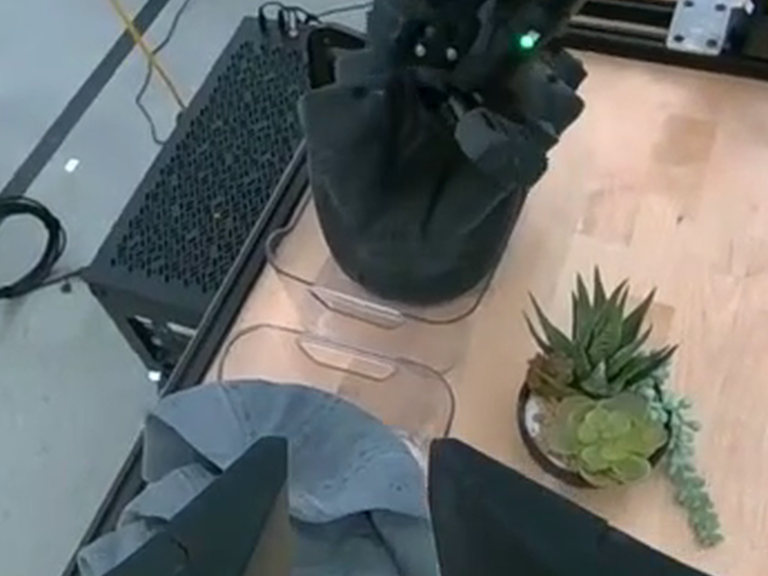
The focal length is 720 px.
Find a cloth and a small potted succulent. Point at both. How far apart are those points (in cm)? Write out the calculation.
Cloth: at (361, 528), depth ≈ 39.3 cm
Small potted succulent: at (611, 428), depth ≈ 47.7 cm
Offset across the image ≈ 18.0 cm
Depth offset = 47.7 - 39.3 = 8.4 cm
Total distance = √(offset across the image² + depth offset²) = √(18.0² + 8.4²) = 19.9 cm
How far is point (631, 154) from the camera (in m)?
0.684
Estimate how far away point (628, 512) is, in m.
0.523
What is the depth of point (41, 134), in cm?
216.6
